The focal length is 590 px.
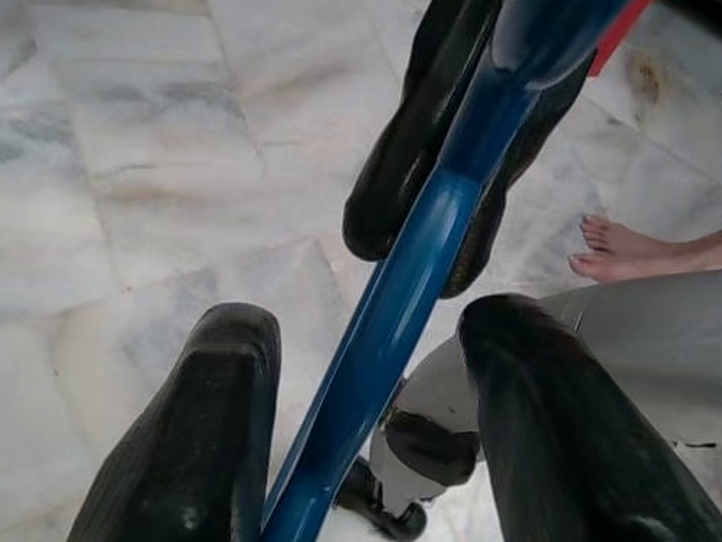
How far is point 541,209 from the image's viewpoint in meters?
1.100

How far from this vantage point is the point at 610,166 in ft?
3.951

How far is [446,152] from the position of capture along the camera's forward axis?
0.101m

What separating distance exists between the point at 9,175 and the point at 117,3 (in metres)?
0.384

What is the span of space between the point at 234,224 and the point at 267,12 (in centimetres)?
46.2

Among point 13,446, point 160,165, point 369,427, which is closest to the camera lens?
point 369,427

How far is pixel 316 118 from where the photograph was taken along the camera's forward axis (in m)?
1.042

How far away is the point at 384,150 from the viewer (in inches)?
5.59

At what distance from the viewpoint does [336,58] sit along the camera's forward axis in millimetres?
1113

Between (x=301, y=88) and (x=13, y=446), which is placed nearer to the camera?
(x=13, y=446)

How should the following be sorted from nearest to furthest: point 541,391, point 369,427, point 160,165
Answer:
point 541,391
point 369,427
point 160,165

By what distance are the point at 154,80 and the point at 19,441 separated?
2.003ft

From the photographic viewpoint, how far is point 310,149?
1011 millimetres

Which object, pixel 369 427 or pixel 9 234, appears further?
pixel 9 234

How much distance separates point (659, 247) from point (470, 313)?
3.599 ft

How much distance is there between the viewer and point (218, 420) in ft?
0.207

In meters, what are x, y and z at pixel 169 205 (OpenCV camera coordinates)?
(-0.297, -0.101, 0.899)

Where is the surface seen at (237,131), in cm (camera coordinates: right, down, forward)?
(-20.9, -23.3, 98.6)

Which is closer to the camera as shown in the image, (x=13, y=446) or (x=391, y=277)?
(x=391, y=277)

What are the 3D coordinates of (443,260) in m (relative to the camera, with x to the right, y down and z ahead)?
(0.013, -0.002, 0.097)

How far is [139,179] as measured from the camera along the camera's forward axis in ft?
2.963

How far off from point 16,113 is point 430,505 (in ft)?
2.811
